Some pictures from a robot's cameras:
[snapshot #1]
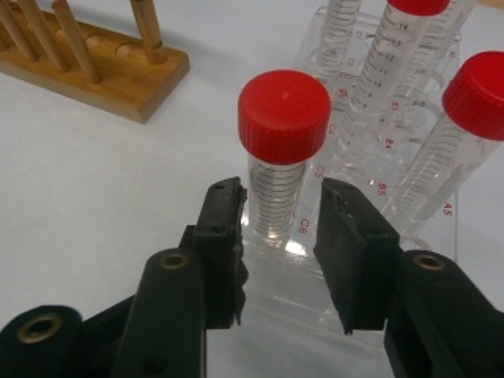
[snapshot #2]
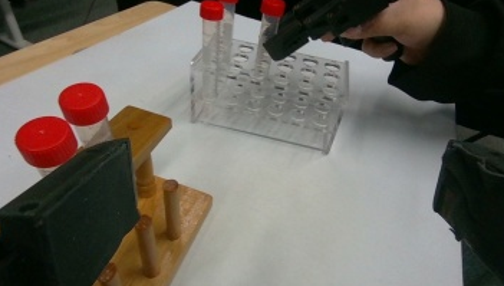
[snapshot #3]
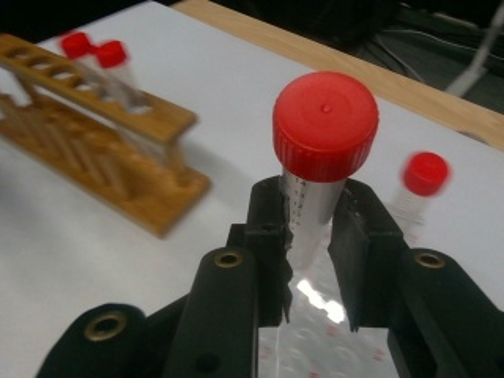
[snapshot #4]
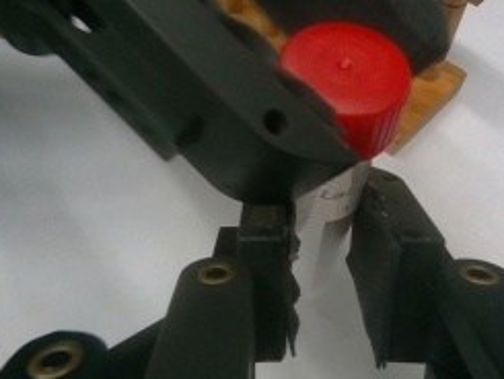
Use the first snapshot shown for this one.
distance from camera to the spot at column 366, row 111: 0.153 meters
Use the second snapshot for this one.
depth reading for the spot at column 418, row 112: 0.412 meters
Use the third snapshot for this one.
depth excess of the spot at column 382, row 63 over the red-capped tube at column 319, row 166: 1.525 meters
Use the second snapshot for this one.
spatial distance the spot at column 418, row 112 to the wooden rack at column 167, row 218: 0.357 meters
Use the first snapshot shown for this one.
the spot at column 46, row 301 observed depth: 0.173 meters
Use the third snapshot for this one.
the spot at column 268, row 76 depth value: 0.438 meters
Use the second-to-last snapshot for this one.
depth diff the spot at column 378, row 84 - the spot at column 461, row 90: -0.928 meters
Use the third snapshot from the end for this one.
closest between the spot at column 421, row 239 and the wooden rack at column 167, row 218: The wooden rack at column 167, row 218
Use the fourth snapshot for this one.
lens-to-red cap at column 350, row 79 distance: 0.054 meters
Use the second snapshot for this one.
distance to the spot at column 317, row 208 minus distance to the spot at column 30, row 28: -1.447 meters
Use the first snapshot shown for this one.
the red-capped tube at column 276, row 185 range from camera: 0.074 meters
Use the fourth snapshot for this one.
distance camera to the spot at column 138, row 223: 0.221 meters
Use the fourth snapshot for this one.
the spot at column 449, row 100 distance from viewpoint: 0.251 meters
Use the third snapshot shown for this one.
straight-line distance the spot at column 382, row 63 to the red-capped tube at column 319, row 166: 1.745 meters
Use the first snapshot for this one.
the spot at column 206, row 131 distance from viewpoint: 0.239 meters
